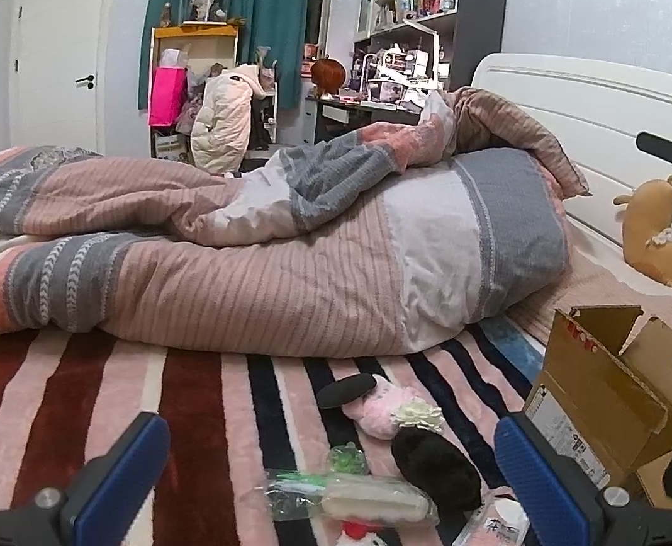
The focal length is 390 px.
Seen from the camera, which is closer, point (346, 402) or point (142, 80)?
point (346, 402)

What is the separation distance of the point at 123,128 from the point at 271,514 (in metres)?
3.094

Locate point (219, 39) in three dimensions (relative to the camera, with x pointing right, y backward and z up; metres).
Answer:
(-0.828, -2.349, 1.705)

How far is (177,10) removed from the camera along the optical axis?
212.3cm

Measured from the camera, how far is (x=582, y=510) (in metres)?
0.058

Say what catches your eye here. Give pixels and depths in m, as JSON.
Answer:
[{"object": "black plush", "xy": [436, 470], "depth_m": 0.278}, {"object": "cardboard box", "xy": [611, 405], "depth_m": 0.241}]

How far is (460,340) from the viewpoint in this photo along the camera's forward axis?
56.0 centimetres

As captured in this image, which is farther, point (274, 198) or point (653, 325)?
point (274, 198)

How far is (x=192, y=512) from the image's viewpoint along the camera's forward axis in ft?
0.884

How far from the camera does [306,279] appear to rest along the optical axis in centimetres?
49.1

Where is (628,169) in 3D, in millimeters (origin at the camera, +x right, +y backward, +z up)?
(785, -797, 295)

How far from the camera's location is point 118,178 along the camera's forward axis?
577 millimetres

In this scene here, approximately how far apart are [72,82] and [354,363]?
10.379 ft

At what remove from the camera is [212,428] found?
362mm

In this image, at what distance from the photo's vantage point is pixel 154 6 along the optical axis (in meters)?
2.086

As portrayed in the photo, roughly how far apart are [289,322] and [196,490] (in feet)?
0.732

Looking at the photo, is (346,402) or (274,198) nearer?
(346,402)

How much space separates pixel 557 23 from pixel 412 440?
1.584 m
